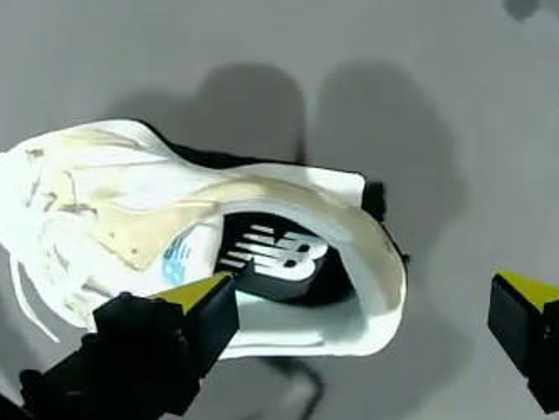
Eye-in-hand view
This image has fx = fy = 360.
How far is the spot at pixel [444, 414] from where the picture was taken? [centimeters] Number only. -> 28.1
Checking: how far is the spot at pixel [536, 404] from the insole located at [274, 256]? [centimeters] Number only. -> 34.9
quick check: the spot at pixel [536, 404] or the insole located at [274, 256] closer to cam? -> insole located at [274, 256]
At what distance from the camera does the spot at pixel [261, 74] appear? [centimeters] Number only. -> 22.1
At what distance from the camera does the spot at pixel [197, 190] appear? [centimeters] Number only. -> 15.9
